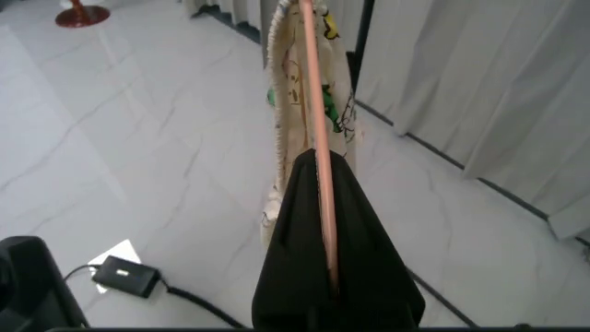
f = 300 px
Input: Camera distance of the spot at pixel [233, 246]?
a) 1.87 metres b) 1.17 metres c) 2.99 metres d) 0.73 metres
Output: b)
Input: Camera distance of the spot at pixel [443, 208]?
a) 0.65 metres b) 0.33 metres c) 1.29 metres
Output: c)
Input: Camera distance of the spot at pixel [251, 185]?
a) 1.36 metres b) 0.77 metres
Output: a)
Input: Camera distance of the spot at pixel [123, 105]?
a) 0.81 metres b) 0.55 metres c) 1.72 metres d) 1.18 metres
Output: c)
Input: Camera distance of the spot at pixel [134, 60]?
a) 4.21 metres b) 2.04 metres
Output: b)
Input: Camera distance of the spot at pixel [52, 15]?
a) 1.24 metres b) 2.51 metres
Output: b)
